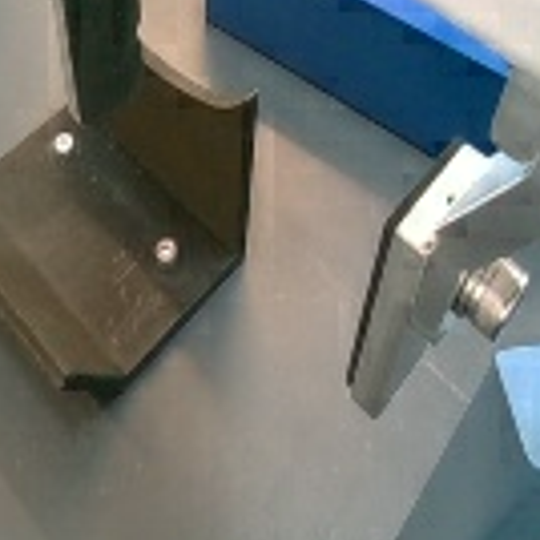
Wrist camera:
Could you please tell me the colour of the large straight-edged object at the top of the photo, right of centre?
The large straight-edged object at the top is blue.
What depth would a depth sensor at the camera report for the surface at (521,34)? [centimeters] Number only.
6.6
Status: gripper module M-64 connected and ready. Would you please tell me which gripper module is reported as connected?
The connected gripper module is M-64.
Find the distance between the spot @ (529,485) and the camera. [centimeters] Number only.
16.1
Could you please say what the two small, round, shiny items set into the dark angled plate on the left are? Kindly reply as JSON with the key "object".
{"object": "screws"}
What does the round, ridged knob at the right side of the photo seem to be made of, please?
The round knob seems to be made of metal.
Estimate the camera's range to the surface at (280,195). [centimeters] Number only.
32.9
